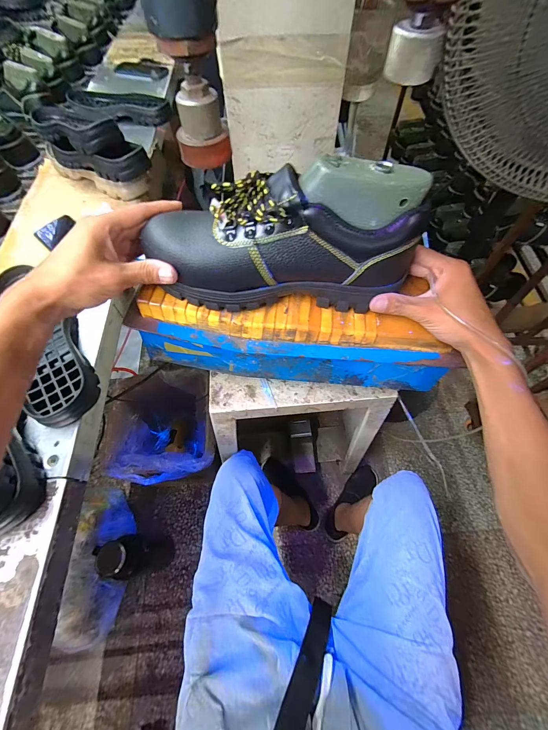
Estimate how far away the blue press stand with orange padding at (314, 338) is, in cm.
39.9
